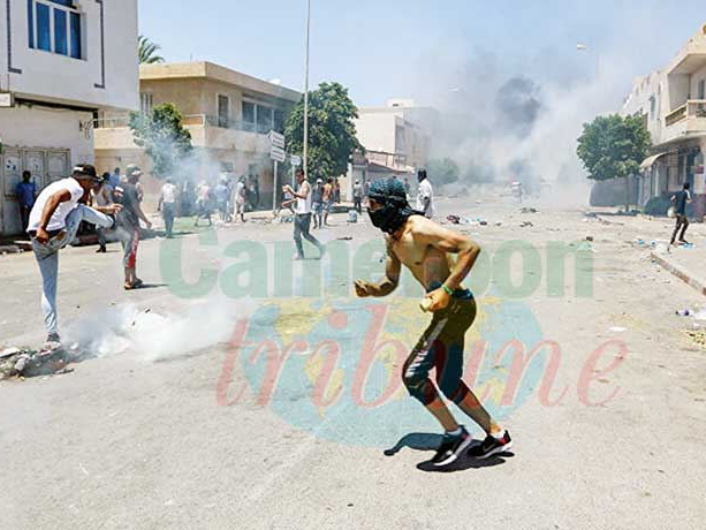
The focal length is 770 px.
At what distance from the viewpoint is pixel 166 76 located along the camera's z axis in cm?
3340

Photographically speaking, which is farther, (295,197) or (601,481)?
(295,197)

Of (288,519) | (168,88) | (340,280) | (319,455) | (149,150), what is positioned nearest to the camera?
(288,519)

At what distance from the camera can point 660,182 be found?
137 ft

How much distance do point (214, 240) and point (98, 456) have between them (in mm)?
15406

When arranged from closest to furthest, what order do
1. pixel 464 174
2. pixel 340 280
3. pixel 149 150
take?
pixel 340 280 < pixel 149 150 < pixel 464 174

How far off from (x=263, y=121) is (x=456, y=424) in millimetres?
36815

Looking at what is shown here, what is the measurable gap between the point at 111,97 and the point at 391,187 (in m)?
18.3

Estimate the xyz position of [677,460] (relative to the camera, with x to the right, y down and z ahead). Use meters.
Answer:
(1.73, 1.04, 4.01)

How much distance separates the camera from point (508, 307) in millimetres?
8925

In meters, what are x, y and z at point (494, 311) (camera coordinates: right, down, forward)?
(1.60, 0.53, 8.60)

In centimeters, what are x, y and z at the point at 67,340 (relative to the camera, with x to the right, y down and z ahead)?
(-244, 65, 671)

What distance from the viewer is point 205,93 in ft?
110

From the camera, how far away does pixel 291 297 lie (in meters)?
9.29

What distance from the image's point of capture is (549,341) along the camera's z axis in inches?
276

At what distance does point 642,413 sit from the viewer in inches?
191

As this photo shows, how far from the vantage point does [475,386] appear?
5.43 m

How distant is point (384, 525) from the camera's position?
3.23m

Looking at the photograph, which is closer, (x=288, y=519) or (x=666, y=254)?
(x=288, y=519)

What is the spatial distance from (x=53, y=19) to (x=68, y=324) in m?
13.3

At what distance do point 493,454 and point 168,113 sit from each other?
26.0 meters

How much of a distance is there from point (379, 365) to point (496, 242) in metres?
13.4

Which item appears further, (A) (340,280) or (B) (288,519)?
(A) (340,280)
